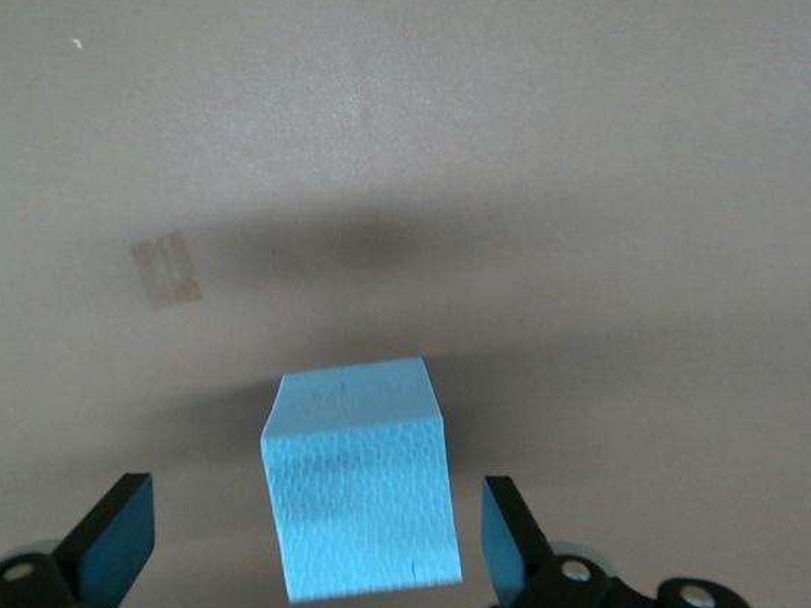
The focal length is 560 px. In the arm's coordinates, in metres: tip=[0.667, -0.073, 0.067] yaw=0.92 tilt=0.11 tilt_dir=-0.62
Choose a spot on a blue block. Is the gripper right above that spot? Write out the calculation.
Blue block: at (352, 441)
Spot straight below the gripper: (323, 451)
Offset right in the picture ≈ 0.010 m
Offset up in the picture ≈ 0.003 m
Picture right, in the arm's axes = (cos(yaw), sin(yaw)) = (cos(0.92), sin(0.92)) = (0.606, 0.796)
Picture up, in the arm's axes = (-sin(yaw), cos(yaw)) = (-0.796, 0.606)
Move = offset right · picture right + offset up · picture up = 0.010 · (0.606, 0.796) + 0.003 · (-0.796, 0.606) = (0.004, 0.010) m
New position = tip + move = (0.667, -0.073) + (0.004, 0.010) = (0.671, -0.063) m
Distance to move = √(0.004² + 0.010²) = 0.011 m
Lined up (within 0.02 m)? 0.011 < 0.02, so yes
